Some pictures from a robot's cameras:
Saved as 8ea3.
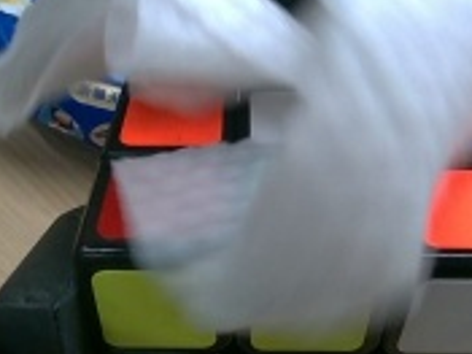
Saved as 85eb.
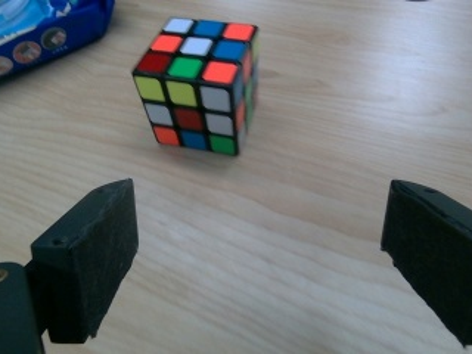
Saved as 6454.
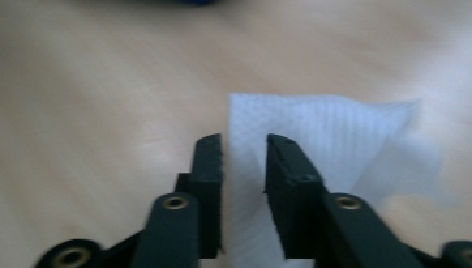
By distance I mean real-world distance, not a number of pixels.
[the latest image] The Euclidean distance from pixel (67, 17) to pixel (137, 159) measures 11.7 centimetres.
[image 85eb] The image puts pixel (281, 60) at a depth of 25.6 centimetres.
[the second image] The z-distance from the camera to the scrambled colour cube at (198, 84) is 16.4 centimetres.
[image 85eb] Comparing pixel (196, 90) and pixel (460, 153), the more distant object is pixel (460, 153).
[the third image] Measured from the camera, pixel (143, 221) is 12.3 centimetres away.
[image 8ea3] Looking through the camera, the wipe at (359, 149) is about 8.2 centimetres away.
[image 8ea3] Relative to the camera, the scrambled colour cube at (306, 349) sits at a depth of 7.9 centimetres.
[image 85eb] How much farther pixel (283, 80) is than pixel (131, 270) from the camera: 7.7 centimetres.
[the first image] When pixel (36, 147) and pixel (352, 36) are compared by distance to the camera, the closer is pixel (352, 36).
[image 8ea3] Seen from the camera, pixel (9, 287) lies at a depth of 7.0 centimetres.
